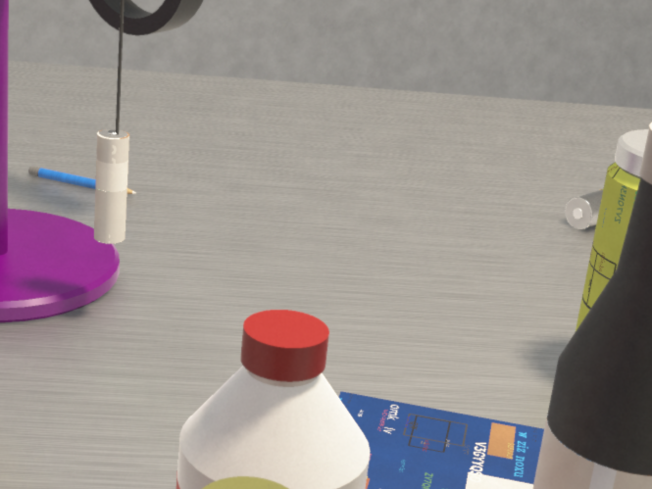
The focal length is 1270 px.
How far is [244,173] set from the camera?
41.14 inches

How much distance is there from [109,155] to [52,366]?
0.124 meters

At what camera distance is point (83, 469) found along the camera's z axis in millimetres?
618

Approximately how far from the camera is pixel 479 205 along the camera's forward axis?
103.2cm

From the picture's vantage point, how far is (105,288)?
2.620 feet

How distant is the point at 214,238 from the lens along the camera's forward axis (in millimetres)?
909

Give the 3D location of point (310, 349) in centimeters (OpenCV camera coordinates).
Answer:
(-0.5, 3.6, 43.1)

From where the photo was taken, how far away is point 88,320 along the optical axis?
0.768m

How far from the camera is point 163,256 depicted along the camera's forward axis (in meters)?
0.871

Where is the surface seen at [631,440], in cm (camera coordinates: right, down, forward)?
(10.6, 6.8, 44.1)

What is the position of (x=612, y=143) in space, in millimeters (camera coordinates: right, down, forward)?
(276, -97, 1234)

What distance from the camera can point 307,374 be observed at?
1.425ft

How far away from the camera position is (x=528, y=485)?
63.0cm
